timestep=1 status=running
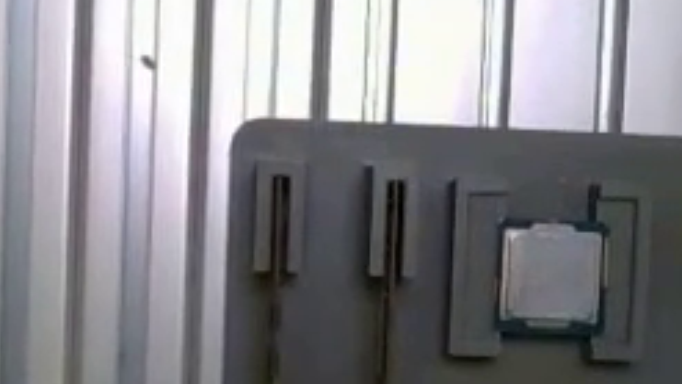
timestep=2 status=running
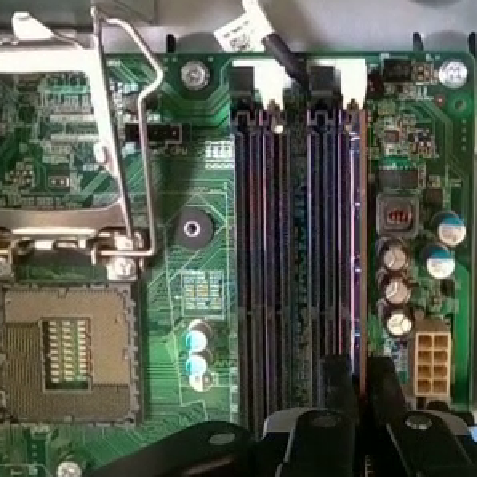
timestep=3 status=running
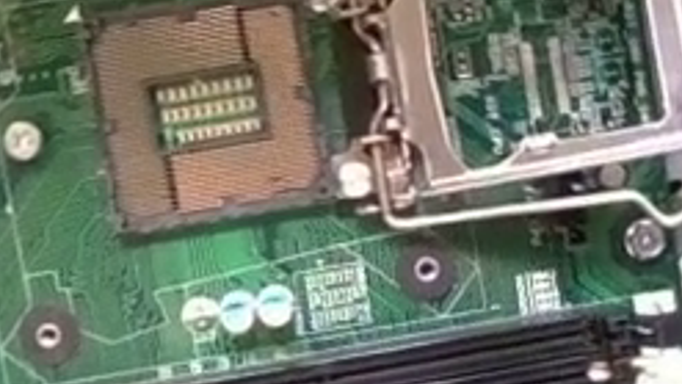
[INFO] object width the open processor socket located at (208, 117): 40 millimeters
